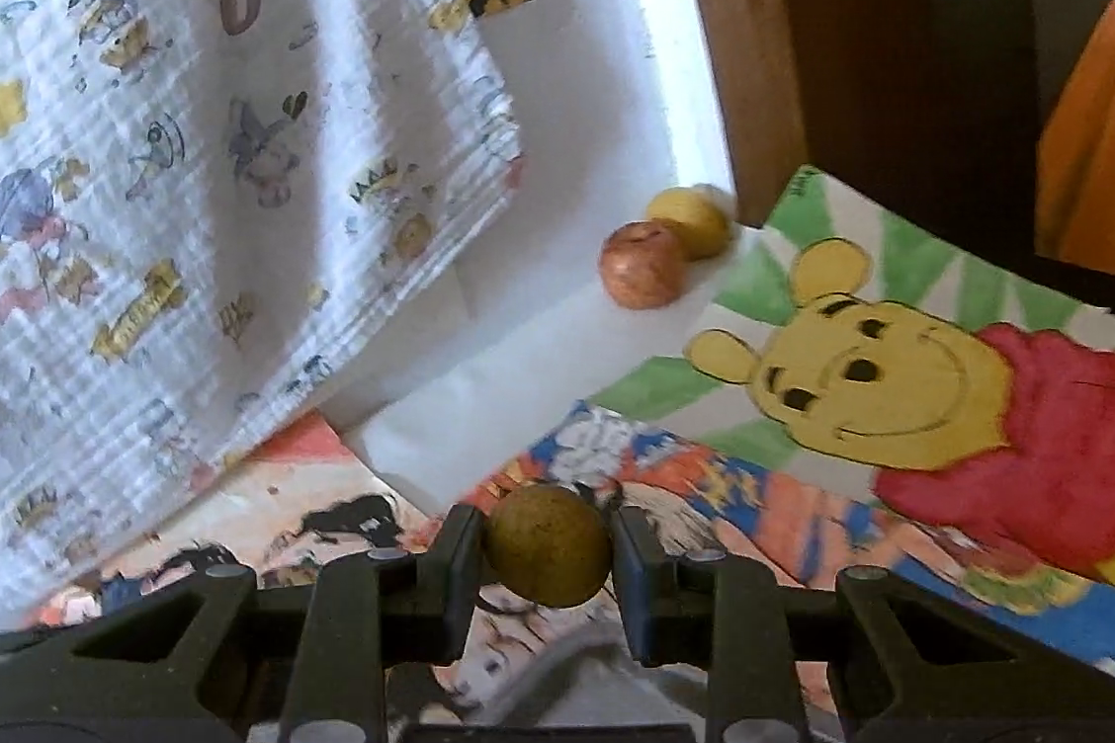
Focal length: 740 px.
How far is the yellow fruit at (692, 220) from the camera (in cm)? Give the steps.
True span ≈ 6.7 cm
Edges: (662, 193), (724, 249)
Span in the image = √((724 − 662)² + (249 − 193)²) = 84 px
Distance = focal length × true span / span in the image = 740 × 6.7 / 84 = 59.0 cm
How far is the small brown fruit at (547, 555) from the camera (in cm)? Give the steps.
True span ≈ 2.3 cm
Edges: (547, 483), (547, 607)
Span in the image = 607 − 483 = 124 px
Distance = focal length × true span / span in the image = 740 × 2.3 / 124 = 13.7 cm
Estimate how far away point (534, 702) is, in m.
0.30
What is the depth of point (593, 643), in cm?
31.5
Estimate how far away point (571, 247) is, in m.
0.59
